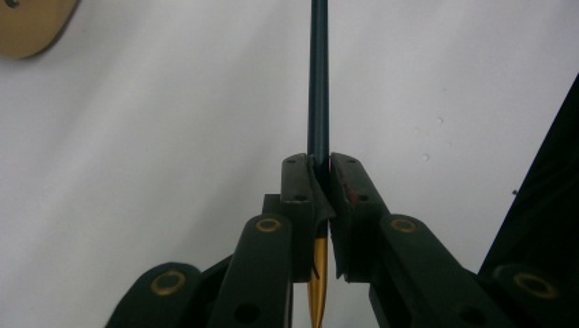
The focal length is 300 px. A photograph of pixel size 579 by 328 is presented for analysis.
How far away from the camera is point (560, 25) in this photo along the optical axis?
0.175 meters

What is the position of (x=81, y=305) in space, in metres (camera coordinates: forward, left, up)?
(0.153, 0.109, -0.073)

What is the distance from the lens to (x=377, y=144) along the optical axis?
16.5 centimetres

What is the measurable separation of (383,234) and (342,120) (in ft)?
0.343

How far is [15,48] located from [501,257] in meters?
0.281

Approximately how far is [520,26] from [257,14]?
15.5cm

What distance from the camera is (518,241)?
172 millimetres

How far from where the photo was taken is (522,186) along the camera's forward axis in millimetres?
171

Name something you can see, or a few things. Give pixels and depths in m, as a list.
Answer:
- thin dark stick [318, 75]: 0.089 m

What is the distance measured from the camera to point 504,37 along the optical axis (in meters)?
0.172

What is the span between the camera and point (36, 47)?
0.150 meters

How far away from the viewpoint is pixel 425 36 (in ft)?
0.558

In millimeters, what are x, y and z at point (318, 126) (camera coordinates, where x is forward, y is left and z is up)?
(90, -9, 12)

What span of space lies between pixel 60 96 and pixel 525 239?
276 mm

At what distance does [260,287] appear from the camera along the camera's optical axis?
0.052 metres
